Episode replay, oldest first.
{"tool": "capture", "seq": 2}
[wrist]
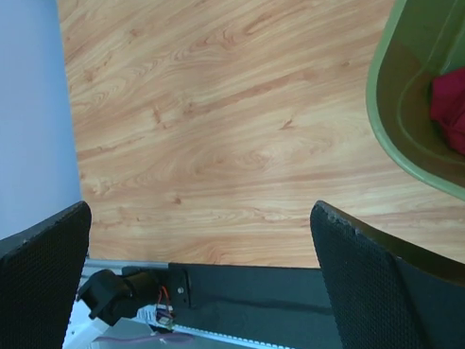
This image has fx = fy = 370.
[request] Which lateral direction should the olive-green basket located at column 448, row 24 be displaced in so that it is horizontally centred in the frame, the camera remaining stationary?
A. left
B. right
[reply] A
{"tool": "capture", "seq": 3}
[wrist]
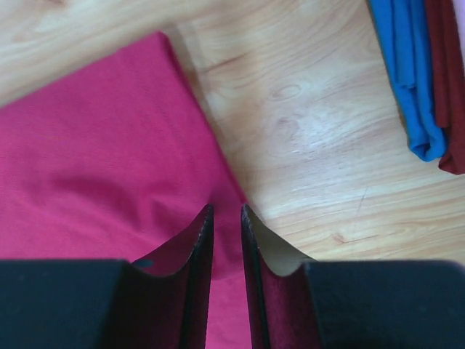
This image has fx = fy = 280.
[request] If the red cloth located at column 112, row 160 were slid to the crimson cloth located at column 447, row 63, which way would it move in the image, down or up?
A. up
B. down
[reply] A
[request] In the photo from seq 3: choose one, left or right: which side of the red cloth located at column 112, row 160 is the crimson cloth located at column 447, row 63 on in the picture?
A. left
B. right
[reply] B
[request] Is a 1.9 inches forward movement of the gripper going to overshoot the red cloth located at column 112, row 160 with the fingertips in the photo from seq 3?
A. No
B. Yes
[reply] B
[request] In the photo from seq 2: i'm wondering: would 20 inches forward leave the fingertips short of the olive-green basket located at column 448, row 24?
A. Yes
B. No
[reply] B
